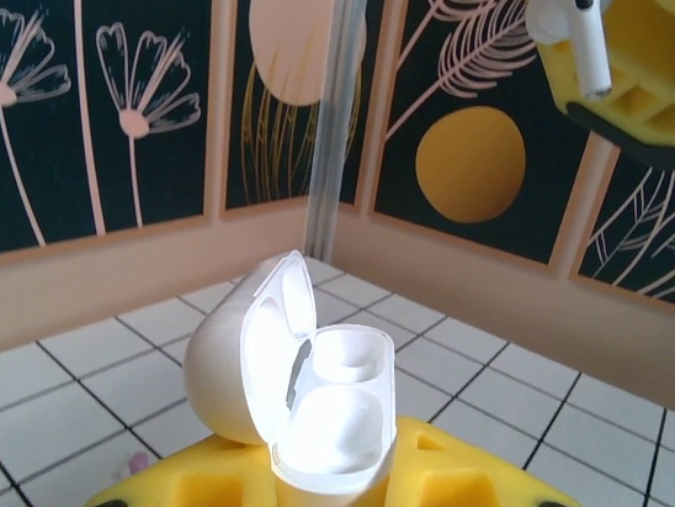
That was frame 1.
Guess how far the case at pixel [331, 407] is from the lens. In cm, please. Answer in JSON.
{"answer_cm": 8.7}
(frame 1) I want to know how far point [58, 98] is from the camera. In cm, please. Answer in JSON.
{"answer_cm": 50.9}
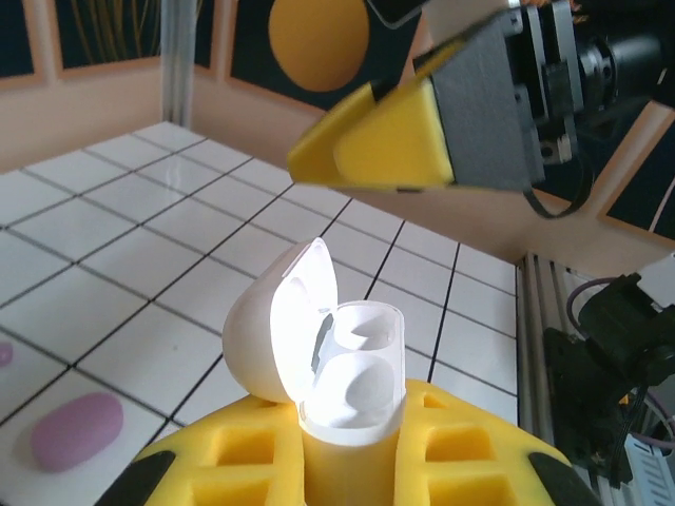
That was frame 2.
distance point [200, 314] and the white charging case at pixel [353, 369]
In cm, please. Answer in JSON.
{"answer_cm": 38.5}
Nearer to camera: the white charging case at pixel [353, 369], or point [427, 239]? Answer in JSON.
{"answer": "white charging case at pixel [353, 369]"}
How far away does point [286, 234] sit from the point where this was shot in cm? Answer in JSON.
{"answer_cm": 60.0}
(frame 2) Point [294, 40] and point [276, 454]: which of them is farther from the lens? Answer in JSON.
{"answer": "point [294, 40]"}
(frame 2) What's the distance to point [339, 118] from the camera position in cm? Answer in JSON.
{"answer_cm": 20.6}
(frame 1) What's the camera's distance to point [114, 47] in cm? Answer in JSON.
{"answer_cm": 54.2}
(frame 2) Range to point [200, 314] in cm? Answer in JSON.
{"answer_cm": 44.0}
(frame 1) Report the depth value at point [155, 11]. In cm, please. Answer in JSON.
{"answer_cm": 57.1}
